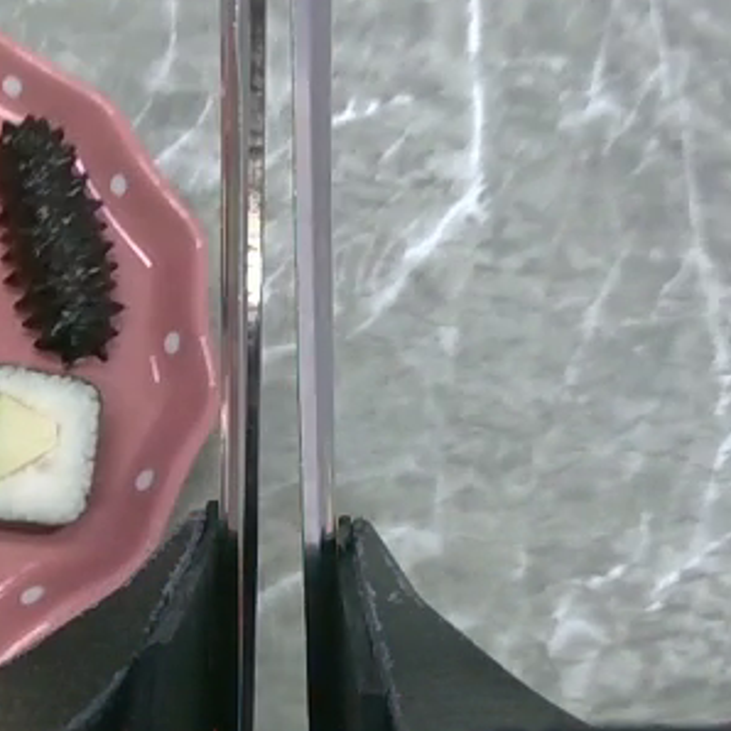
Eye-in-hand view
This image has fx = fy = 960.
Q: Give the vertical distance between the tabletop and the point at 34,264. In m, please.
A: 0.025 m
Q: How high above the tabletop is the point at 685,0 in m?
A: 0.000 m
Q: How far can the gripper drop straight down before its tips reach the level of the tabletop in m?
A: 0.147 m
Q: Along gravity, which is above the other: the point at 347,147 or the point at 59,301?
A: the point at 59,301
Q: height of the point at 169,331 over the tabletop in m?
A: 0.018 m
